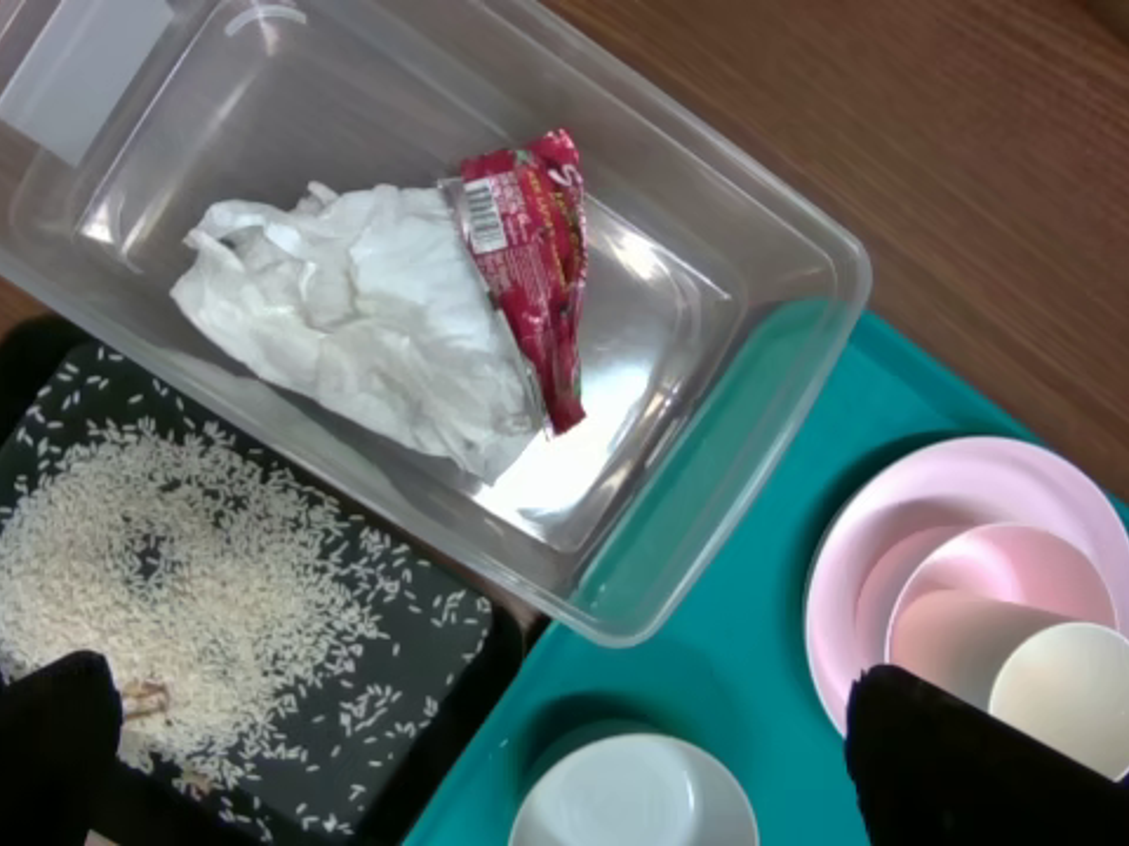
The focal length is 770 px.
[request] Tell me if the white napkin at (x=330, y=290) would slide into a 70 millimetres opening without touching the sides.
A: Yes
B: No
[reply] B
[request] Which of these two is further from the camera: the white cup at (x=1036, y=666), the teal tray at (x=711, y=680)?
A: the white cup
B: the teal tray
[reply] B
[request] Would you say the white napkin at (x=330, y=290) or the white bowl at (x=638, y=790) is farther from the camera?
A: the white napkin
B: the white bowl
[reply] B
